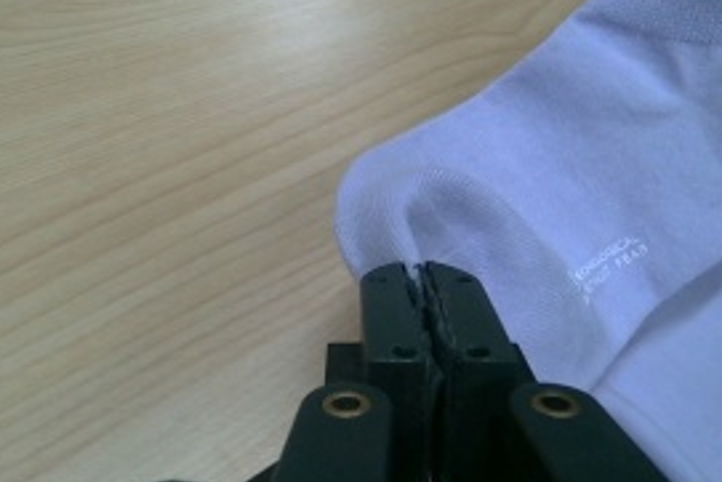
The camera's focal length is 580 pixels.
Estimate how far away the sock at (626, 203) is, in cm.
16.8
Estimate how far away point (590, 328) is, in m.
0.15
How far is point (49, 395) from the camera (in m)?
0.16
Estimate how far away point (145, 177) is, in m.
0.20
